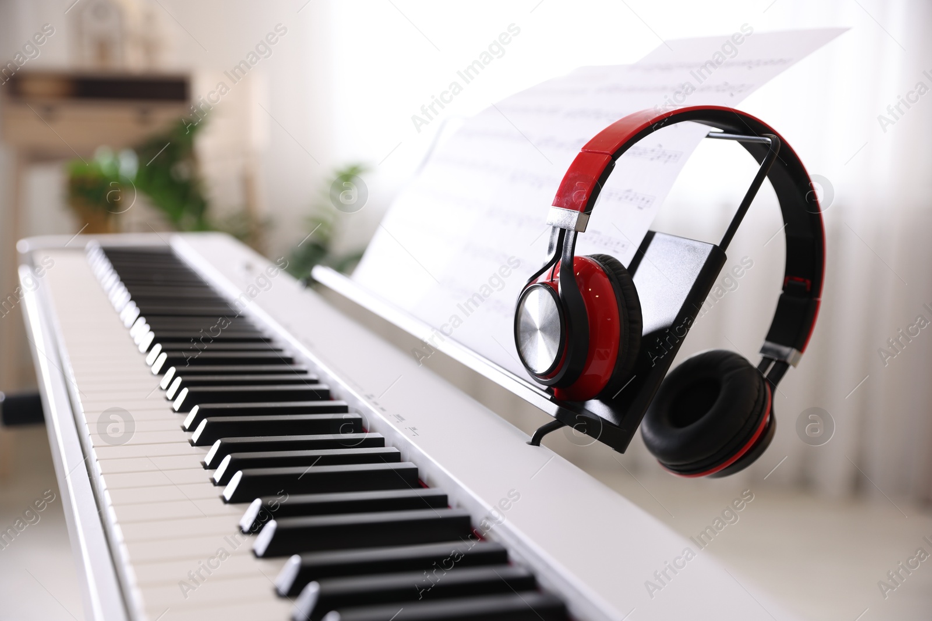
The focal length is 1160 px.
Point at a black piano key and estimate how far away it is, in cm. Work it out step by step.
Location: (385, 561)
Edges: (275, 578), (506, 550)
Size in pixels = sqrt((506 - 275)^2 + (578 - 550)^2) = 233 px
True size: about 8.6 cm
Depth = focal length * true size / size in pixels = 1160 * 8.6 / 233 = 42.8 cm
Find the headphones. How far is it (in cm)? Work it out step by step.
Location: (609, 307)
Edges: (667, 112), (673, 472)
Size in pixels = sqrt((673 - 667)^2 + (472 - 112)^2) = 360 px
True size: about 16.3 cm
Depth = focal length * true size / size in pixels = 1160 * 16.3 / 360 = 52.5 cm
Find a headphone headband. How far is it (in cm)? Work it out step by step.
Location: (780, 178)
Edges: (597, 134), (823, 274)
Size in pixels = sqrt((823 - 597)^2 + (274 - 134)^2) = 266 px
True size: about 12.9 cm
Depth = focal length * true size / size in pixels = 1160 * 12.9 / 266 = 56.3 cm
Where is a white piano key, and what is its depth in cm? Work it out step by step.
Location: (207, 560)
Edges: (134, 572), (285, 560)
Size in pixels = sqrt((285 - 134)^2 + (572 - 560)^2) = 151 px
True size: about 5.6 cm
Depth = focal length * true size / size in pixels = 1160 * 5.6 / 151 = 43.0 cm
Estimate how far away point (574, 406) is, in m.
0.516
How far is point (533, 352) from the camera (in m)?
0.510
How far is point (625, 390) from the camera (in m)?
0.507
